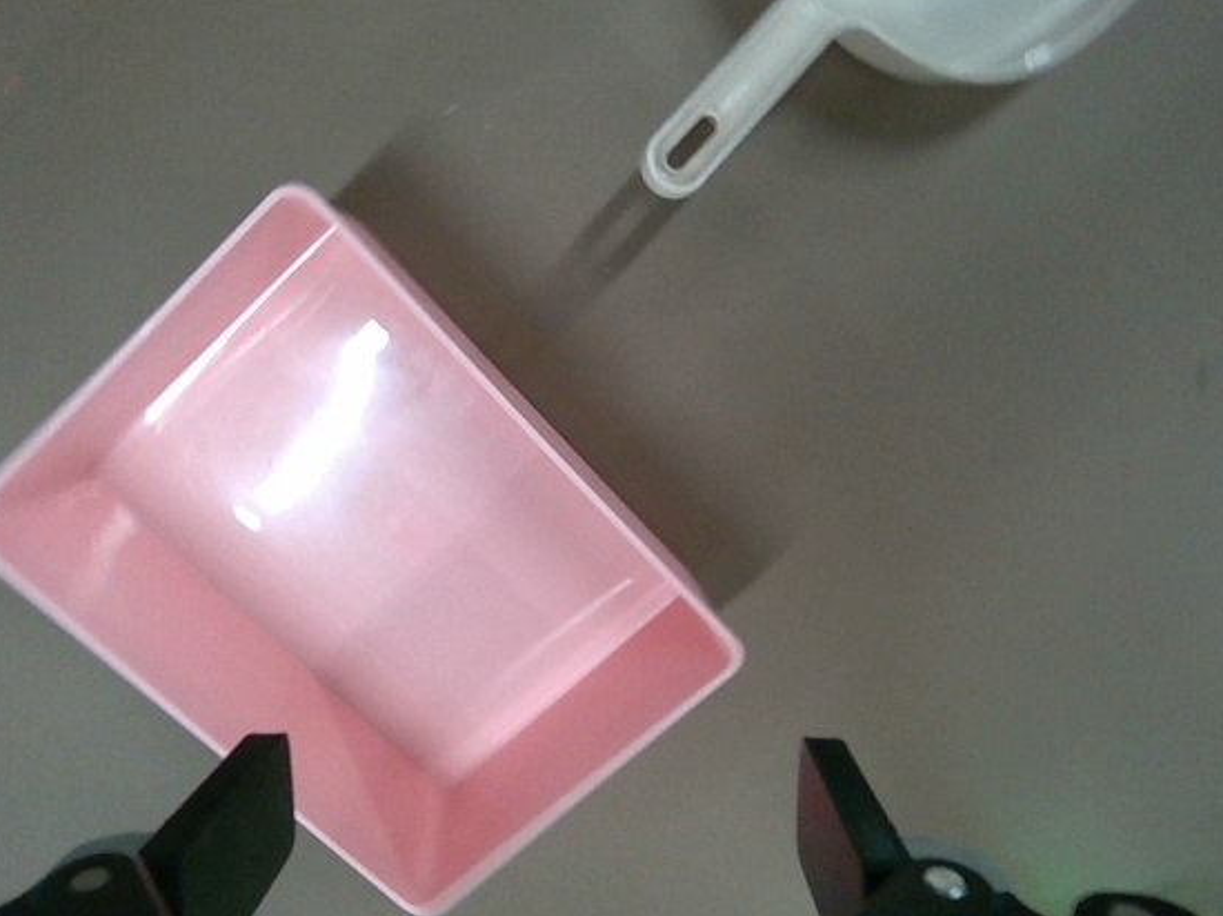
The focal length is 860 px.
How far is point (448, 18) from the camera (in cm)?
45.9
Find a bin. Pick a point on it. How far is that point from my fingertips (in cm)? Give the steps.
Where the fingertips would meet: pixel (544, 791), depth ≈ 16.4 cm
Bin: pixel (234, 612), depth ≈ 52.8 cm
Forward = object depth - fingertip depth = 52.8 - 16.4 = 36.4 cm
Right of the fingertips ≈ -21.3 cm
Down from the fingertips ≈ 2.8 cm
Distance = sqrt(forward^2 + right^2 + down^2) = sqrt(36.4^2 + (-21.3)^2 + 2.8^2) = 42.3 cm
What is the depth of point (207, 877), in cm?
12.0
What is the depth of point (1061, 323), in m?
0.514
